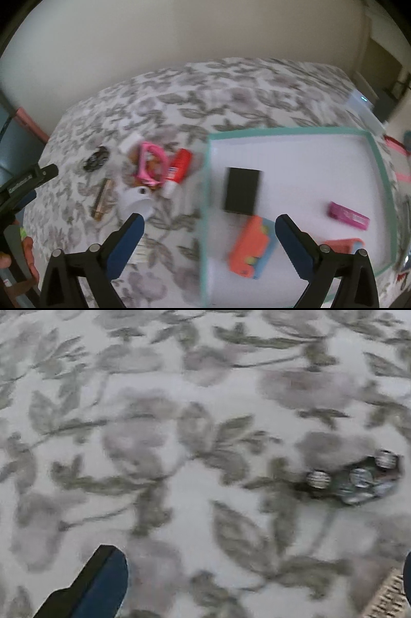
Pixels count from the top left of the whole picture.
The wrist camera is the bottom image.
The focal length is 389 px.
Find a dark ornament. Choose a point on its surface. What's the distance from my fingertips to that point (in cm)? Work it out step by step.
Where the fingertips would meet: pixel (262, 547), depth ≈ 13.1 cm
Dark ornament: pixel (353, 481), depth ≈ 23.0 cm
Forward = object depth − fingertip depth = 23.0 − 13.1 = 9.9 cm
Right of the fingertips ≈ 5.5 cm
Down from the fingertips ≈ -1.4 cm
Distance = √(forward² + right² + down²) = √(9.9² + 5.5² + (-1.4)²) = 11.4 cm
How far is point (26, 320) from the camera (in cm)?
38.4
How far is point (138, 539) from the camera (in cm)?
24.3
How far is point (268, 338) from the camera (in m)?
0.339
